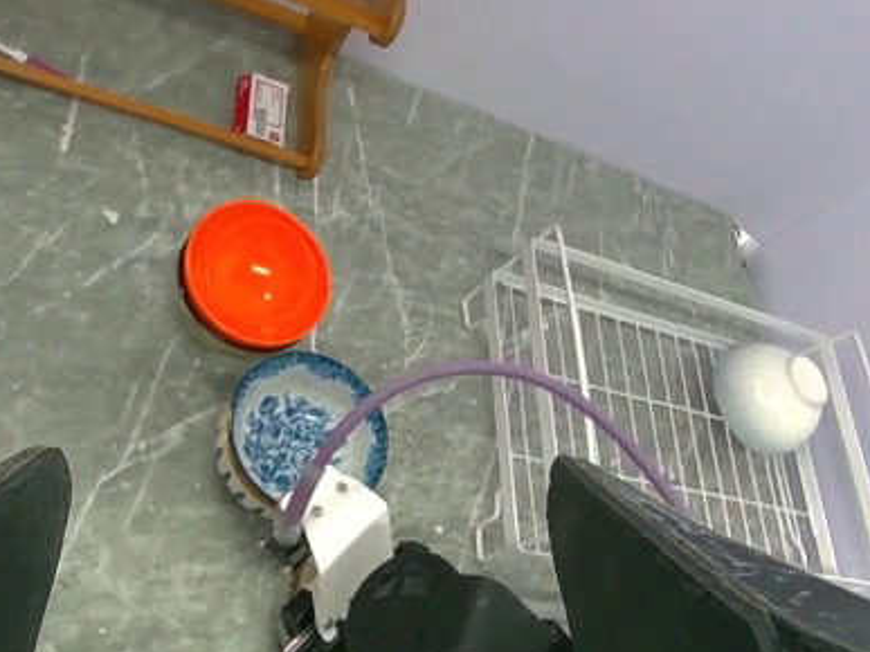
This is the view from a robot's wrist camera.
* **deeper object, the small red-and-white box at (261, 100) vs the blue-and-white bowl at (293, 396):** The small red-and-white box.
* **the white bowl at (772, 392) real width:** 0.102 meters.
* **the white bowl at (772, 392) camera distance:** 0.851 meters.
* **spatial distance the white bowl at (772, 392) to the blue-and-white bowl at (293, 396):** 0.500 meters.
